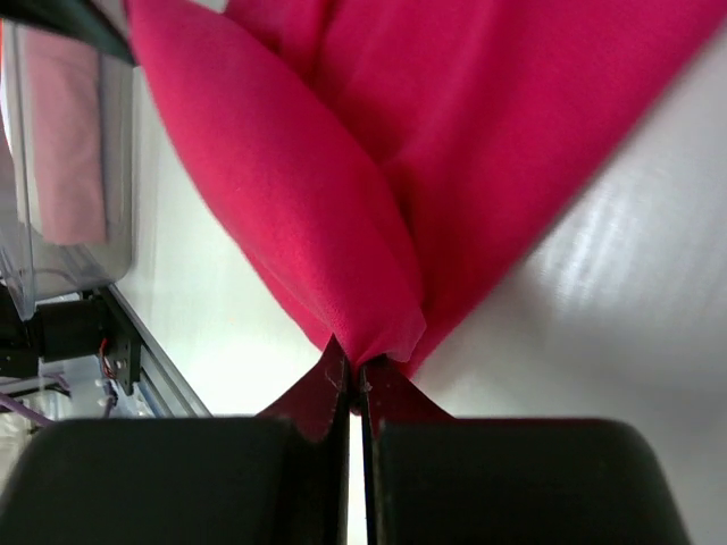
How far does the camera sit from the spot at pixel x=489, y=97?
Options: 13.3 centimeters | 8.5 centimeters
13.3 centimeters
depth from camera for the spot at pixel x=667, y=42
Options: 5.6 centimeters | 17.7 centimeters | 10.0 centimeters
10.0 centimeters
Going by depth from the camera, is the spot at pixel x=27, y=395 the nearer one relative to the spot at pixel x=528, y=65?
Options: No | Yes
No
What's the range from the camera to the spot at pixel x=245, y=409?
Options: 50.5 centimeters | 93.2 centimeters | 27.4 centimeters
27.4 centimeters
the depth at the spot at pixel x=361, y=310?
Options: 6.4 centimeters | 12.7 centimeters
12.7 centimeters
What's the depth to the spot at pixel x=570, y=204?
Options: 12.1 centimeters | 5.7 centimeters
12.1 centimeters
